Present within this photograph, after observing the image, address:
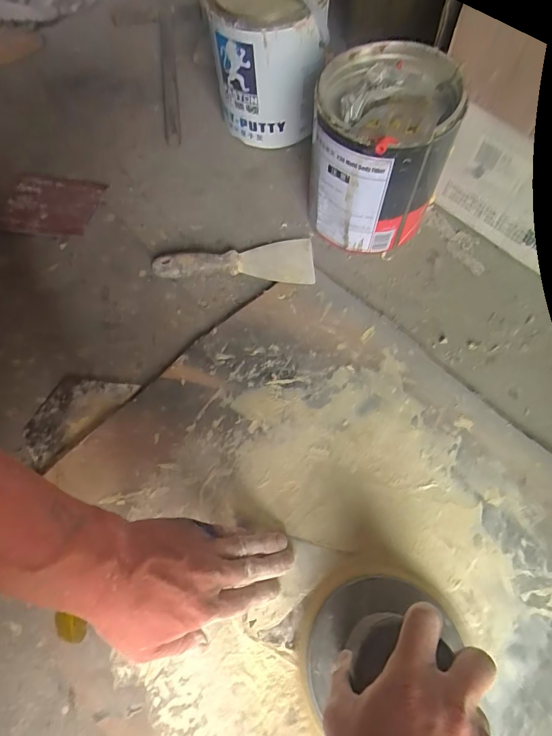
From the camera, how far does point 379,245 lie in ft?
1.638

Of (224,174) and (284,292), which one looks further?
(224,174)

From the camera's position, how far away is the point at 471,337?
0.464 metres

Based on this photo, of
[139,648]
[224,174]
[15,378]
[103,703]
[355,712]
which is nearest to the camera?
[355,712]

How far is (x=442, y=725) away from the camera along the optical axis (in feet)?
0.719

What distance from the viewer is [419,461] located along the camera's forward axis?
400 mm

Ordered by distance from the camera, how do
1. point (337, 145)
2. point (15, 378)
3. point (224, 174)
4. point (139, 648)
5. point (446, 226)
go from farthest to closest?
point (224, 174) → point (446, 226) → point (15, 378) → point (337, 145) → point (139, 648)

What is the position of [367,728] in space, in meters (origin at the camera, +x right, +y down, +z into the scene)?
(0.052, 0.206, 0.227)

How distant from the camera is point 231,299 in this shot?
0.490 metres

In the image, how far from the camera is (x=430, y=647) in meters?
0.250

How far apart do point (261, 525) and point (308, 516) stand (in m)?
0.046

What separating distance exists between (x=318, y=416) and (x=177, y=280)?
244 mm

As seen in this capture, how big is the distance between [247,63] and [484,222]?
355 mm

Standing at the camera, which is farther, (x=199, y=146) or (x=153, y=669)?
(x=199, y=146)

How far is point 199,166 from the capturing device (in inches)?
23.86

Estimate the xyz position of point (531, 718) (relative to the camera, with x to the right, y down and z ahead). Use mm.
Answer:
(202, 277, 315)

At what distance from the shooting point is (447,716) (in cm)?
22.3

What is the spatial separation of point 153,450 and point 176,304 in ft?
0.598

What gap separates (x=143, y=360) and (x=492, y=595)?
41.9cm

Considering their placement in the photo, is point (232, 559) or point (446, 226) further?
point (446, 226)

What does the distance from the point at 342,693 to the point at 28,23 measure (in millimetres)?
1002

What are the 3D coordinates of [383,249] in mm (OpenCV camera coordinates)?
(136, -151, 506)

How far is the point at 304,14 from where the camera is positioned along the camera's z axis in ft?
1.541
